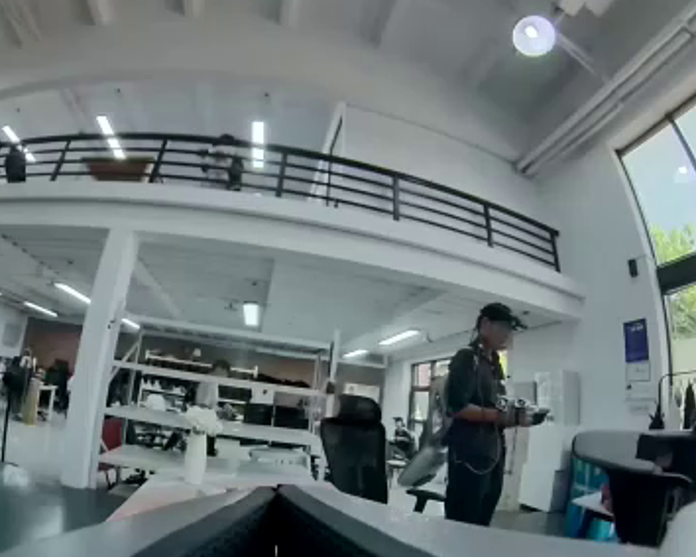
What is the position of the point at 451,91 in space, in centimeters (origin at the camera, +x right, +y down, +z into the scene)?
(151.3, -261.5, 401.0)

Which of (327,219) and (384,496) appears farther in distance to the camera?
(327,219)

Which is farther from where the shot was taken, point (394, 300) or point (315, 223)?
point (394, 300)

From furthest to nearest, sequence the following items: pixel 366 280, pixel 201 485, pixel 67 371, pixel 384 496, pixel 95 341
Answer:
pixel 67 371, pixel 366 280, pixel 95 341, pixel 384 496, pixel 201 485

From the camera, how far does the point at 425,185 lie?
357.6 centimetres

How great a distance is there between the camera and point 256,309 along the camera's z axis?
151.81 inches

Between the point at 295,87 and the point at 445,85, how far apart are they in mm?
2034

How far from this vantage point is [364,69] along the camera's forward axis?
3756 mm

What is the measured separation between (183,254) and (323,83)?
9.262ft

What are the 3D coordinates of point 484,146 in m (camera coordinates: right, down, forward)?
(1.989, -1.902, 4.221)

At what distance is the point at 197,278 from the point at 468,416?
11.871ft

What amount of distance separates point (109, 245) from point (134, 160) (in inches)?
47.48

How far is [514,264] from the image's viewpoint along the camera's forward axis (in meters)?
3.258

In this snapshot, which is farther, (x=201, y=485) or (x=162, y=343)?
(x=162, y=343)

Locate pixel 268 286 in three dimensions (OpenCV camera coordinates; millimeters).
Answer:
(-1063, 90, 3924)

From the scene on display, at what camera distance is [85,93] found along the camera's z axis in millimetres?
4030

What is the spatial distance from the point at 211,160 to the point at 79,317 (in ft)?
16.437

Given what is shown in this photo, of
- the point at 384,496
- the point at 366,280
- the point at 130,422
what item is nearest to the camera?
the point at 384,496

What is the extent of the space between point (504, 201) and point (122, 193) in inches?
179.22

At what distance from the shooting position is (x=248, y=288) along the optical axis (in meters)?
3.999

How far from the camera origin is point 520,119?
4.258m

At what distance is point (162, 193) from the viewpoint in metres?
2.316

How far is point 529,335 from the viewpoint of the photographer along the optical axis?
4.026 m
